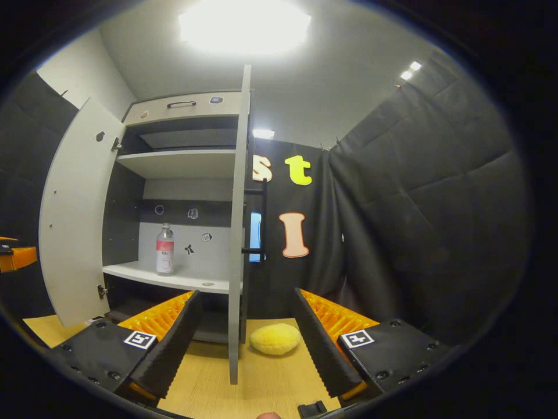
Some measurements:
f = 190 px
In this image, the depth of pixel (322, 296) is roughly 1035 millimeters.
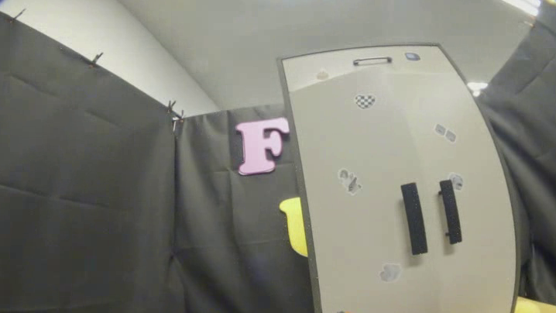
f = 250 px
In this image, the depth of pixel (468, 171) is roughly 472 millimeters.
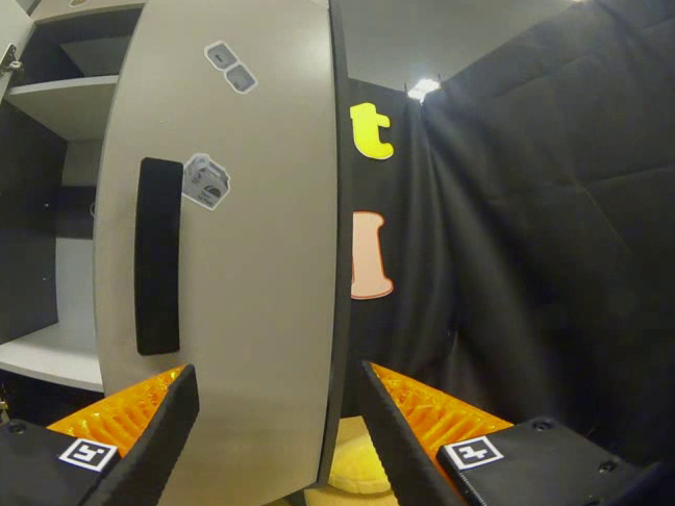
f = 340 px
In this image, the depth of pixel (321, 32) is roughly 353 millimeters.
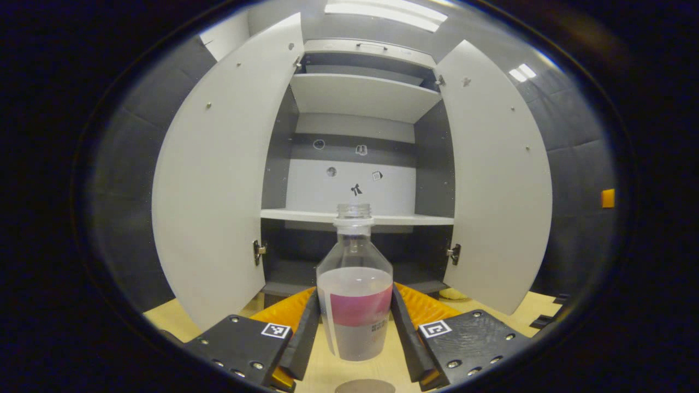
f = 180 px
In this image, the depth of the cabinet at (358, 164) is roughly 649 millimeters.
